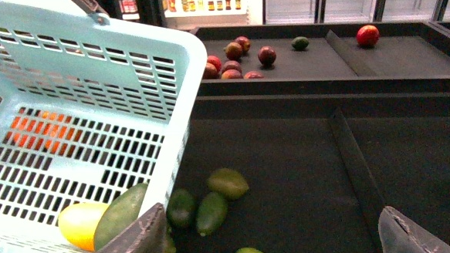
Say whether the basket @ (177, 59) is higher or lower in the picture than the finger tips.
Higher.
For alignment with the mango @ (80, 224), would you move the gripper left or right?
Left.
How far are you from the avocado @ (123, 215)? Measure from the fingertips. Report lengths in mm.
Approx. 339 mm.
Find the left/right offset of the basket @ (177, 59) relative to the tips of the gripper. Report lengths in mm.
Left 89 mm.
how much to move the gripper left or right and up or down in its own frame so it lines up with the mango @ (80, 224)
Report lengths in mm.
Left 226 mm and down 219 mm.
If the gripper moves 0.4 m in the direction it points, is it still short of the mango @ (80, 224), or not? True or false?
False.
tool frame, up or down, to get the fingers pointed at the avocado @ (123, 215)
Down.
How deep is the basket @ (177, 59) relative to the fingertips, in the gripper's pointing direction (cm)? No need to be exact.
Approx. 29 cm.
